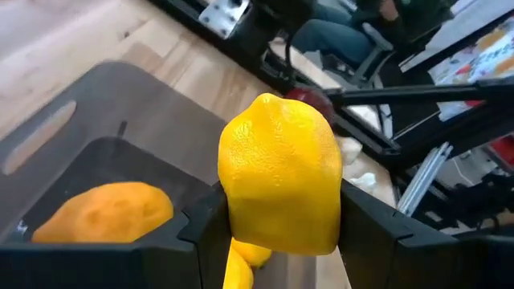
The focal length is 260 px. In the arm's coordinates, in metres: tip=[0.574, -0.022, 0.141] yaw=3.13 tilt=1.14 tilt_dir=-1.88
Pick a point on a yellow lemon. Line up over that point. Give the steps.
Yellow lemon: at (279, 173)
Where the gripper would land: (282, 192)
Error right in the image ≈ -0.017 m
Error up in the image ≈ -0.009 m (measured in the arm's xy plane; from this camera angle, the point appears above the landing spot)
Image right, in the arm's axes = (cos(yaw), sin(yaw)) = (cos(3.13), sin(3.13)) = (-1.000, 0.012)
Image up, in the arm's axes = (-sin(yaw), cos(yaw)) = (-0.012, -1.000)
Move = error right · image right + error up · image up = -0.017 · (-1.000, 0.012) + (-0.009) · (-0.012, -1.000) = (0.017, 0.009) m
New position = tip + move = (0.574, -0.022) + (0.017, 0.009) = (0.591, -0.013) m
Distance to move = √(0.017² + 0.009²) = 0.019 m
Lined up before the move (within 0.02 m)? 0.019 < 0.02, so yes
